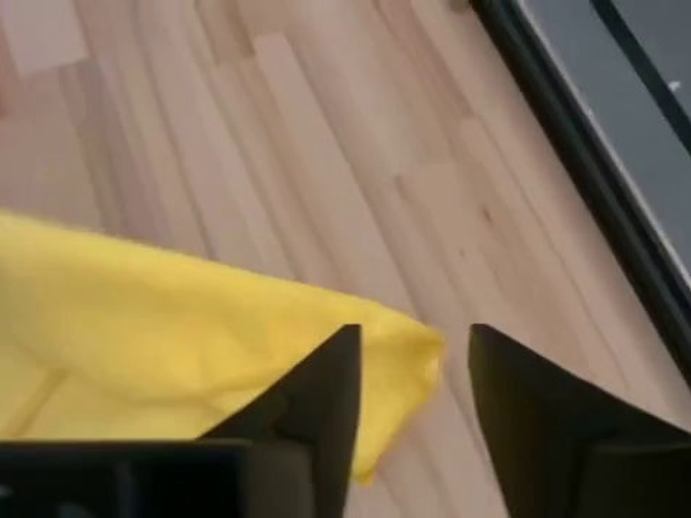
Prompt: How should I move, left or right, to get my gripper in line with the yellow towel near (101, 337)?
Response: Left

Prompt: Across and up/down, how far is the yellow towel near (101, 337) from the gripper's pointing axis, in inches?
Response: Left: 6.2 in, then down: 2.7 in

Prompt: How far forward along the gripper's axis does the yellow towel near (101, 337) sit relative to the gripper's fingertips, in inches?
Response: Around 4.7 in

